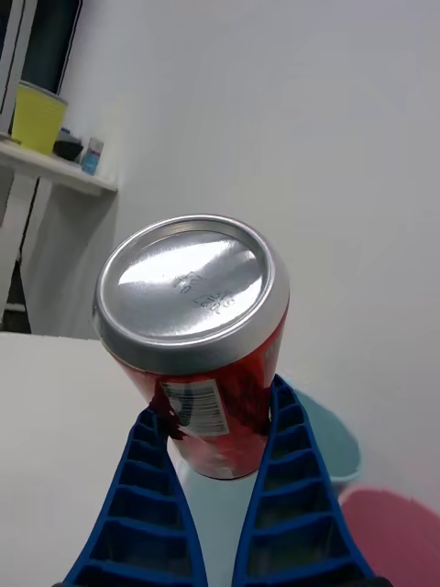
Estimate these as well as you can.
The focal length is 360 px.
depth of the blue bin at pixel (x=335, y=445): 41 centimetres
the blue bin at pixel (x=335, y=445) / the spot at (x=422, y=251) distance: 25 centimetres
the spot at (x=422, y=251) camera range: 43 centimetres
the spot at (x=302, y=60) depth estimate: 64 centimetres
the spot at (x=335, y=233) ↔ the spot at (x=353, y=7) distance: 37 centimetres
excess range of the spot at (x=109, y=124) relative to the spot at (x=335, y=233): 104 centimetres
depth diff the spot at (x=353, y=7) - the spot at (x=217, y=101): -30 centimetres
